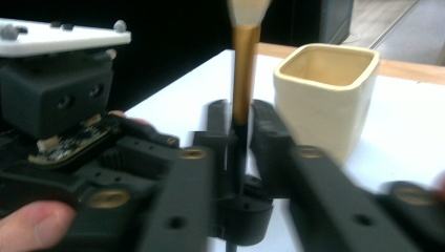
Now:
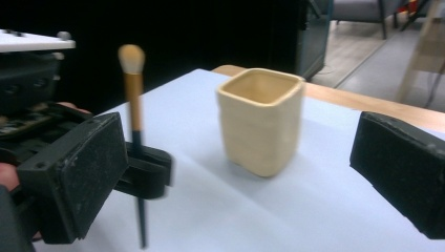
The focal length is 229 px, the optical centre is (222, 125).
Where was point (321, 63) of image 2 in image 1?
[346, 31]
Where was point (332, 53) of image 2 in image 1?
[356, 18]
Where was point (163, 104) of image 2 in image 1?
[196, 92]
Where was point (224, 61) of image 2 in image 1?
hidden
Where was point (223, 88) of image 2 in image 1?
[281, 71]
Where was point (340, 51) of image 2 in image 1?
[365, 16]
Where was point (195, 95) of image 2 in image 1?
[229, 79]
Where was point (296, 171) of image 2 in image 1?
[364, 159]
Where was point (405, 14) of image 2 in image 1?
out of view
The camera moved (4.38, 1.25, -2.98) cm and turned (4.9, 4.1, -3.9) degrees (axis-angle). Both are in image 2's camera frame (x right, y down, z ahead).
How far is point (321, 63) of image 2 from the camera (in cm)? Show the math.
Match in image 1: (346, 31)
Lens distortion: small
Corrected for the turn = (346, 31) rotated by (-4.9, -4.1, 3.9) degrees = (327, 63)
Disparity in x = 327 - 321 = 6 px, too small to triangulate
Estimated depth ≈ 206.4 cm
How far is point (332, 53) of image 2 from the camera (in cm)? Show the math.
Match in image 1: (356, 18)
Lens distortion: small
Corrected for the turn = (356, 18) rotated by (-4.9, -4.1, 3.9) degrees = (337, 53)
Disparity in x = 337 - 332 = 5 px, too small to triangulate
Estimated depth ≈ 258.1 cm
